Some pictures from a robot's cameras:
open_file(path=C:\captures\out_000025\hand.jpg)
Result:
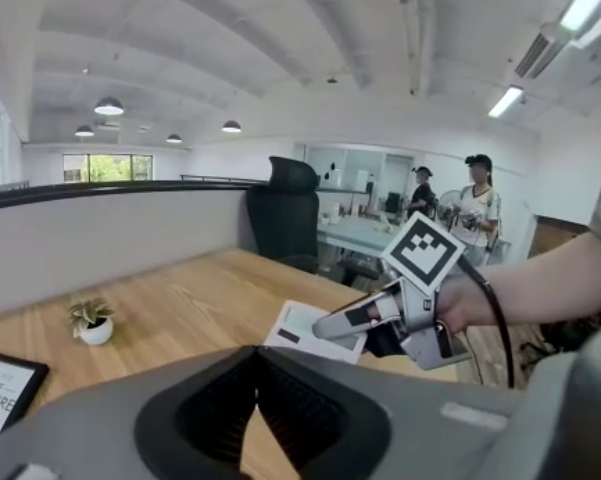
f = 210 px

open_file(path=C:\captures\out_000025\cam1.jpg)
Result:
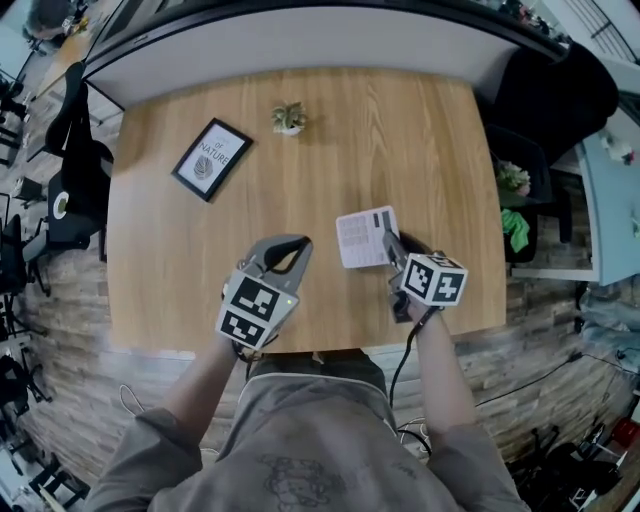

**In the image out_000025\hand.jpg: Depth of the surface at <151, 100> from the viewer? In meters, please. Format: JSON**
{"value_m": 4.5}

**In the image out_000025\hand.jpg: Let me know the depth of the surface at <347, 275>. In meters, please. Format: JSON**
{"value_m": 1.2}

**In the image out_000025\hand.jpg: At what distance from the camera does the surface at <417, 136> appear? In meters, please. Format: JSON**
{"value_m": 4.6}

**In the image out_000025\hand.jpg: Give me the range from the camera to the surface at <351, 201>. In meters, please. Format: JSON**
{"value_m": 2.9}

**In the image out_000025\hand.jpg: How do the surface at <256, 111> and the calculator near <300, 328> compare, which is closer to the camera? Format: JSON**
{"value": "calculator near <300, 328>"}

